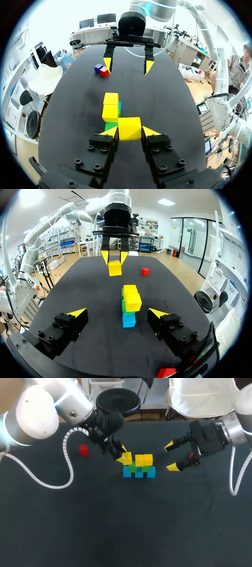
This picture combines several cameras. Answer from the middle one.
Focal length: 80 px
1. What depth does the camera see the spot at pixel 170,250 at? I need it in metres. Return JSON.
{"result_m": 3.80}
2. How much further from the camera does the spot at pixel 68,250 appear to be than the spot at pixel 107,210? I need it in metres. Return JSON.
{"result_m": 3.53}
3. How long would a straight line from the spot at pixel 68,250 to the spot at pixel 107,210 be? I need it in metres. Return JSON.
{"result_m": 4.76}
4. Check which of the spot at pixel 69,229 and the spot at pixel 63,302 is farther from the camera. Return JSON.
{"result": "spot at pixel 69,229"}
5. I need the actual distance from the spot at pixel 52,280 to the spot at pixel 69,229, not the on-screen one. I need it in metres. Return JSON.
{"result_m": 3.05}
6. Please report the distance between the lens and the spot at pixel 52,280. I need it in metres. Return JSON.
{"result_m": 1.66}
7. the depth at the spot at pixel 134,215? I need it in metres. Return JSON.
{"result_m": 1.88}
